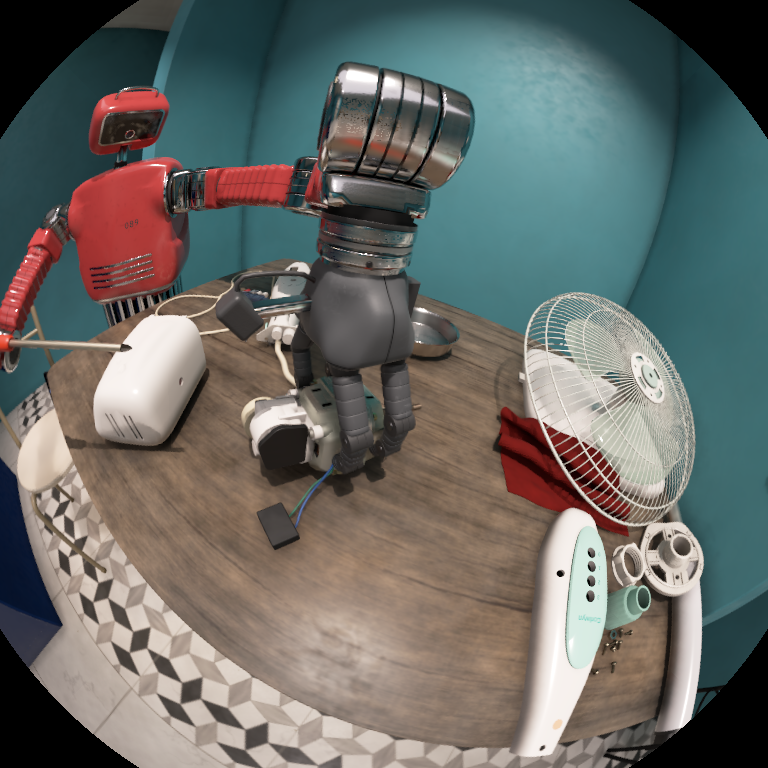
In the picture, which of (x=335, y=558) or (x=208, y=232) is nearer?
(x=335, y=558)

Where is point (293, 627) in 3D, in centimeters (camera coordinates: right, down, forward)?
(-7.0, 18.8, 14.4)

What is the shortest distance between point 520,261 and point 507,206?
0.193m

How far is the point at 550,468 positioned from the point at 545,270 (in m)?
0.753

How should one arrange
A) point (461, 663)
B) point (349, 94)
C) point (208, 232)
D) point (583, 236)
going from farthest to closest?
point (208, 232)
point (583, 236)
point (461, 663)
point (349, 94)

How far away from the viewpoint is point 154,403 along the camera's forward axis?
0.204 meters

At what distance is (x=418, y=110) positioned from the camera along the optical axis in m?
0.079

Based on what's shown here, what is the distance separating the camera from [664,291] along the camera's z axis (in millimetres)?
449

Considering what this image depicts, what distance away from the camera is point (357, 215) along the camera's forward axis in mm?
121

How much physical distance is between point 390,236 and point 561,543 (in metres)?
0.308

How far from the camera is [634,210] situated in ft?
1.615

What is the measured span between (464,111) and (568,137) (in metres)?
0.931

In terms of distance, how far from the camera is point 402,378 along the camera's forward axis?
0.187m

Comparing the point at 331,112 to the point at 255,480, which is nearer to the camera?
the point at 331,112

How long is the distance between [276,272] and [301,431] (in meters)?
0.123

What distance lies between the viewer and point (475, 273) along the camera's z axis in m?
0.870

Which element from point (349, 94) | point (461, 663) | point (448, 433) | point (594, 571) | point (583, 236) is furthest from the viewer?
point (583, 236)

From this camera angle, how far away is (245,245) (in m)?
1.185

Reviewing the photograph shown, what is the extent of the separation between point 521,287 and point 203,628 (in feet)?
3.524

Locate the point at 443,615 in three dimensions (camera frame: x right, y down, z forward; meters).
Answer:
(0.050, 0.195, 0.170)

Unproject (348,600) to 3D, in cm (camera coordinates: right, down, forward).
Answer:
(-2.9, 17.5, 17.3)

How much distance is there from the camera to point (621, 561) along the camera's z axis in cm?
19.2

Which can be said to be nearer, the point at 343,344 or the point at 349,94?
the point at 349,94
